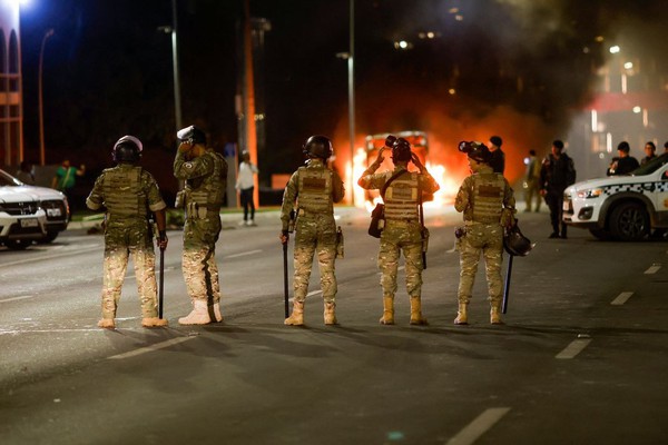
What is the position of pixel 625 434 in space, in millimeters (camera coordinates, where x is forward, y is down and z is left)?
(7336, 1149, -1577)

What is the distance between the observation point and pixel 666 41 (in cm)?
6912

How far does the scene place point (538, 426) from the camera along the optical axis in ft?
24.8

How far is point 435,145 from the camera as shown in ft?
206

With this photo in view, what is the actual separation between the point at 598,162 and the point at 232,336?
68.6 metres

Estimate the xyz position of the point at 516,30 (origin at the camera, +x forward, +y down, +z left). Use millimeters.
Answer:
(61969, -8788, -8330)

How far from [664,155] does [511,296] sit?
9643mm

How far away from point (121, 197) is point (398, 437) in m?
5.59

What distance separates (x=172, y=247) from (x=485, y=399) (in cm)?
1596

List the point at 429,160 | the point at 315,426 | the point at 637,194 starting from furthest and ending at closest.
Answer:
the point at 429,160 > the point at 637,194 > the point at 315,426

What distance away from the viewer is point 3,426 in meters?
7.84

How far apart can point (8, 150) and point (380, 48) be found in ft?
89.7

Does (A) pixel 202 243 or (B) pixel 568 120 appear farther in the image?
(B) pixel 568 120

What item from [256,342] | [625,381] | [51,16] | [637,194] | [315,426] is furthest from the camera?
[51,16]

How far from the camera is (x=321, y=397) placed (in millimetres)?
8562

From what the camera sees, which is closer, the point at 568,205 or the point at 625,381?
the point at 625,381

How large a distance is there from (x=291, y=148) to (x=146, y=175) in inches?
2410

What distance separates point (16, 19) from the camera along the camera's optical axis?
154 ft

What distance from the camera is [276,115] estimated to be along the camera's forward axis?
74.4 m

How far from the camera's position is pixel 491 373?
943 cm

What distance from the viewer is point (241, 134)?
139 ft

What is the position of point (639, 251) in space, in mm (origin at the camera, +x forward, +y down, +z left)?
(20688, 451, -4669)
